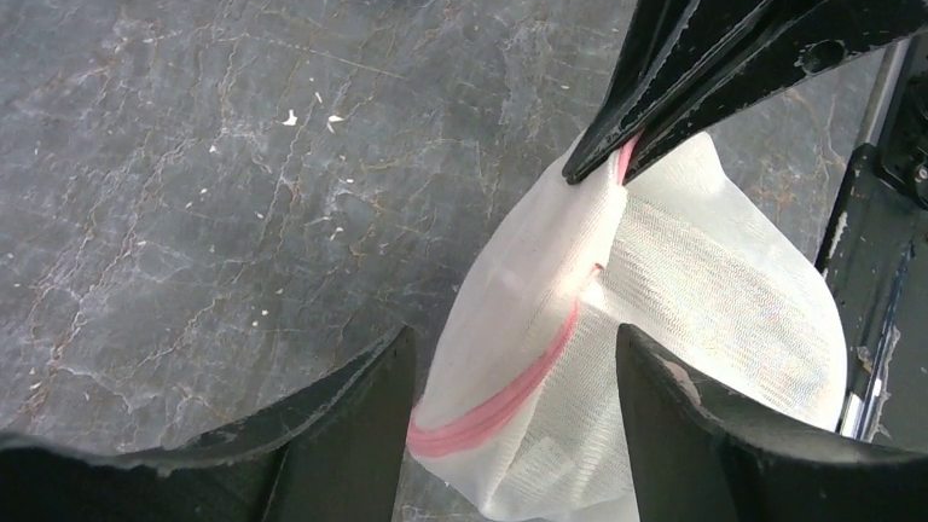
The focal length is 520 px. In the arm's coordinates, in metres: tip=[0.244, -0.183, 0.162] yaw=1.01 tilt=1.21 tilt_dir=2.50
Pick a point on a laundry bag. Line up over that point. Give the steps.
Laundry bag: pixel (656, 253)
Where the gripper would land: (506, 344)
Gap right in the image ≈ 0.057 m
Gap up in the image ≈ 0.036 m
Image right, in the arm's axes = (cos(yaw), sin(yaw)) = (cos(1.01), sin(1.01)) = (0.532, 0.847)
Image up, in the arm's axes = (-sin(yaw), cos(yaw)) = (-0.847, 0.532)
Move = gap right × image right + gap up × image up = 0.057 × (0.532, 0.847) + 0.036 × (-0.847, 0.532) = (0.000, 0.067) m
Goal = tip + move = (0.244, -0.183) + (0.000, 0.067) = (0.244, -0.116) m
Length of the move = √(0.000² + 0.067²) = 0.067 m
Lined up before moving (within 0.02 m)? 0.067 ≥ 0.02, so no
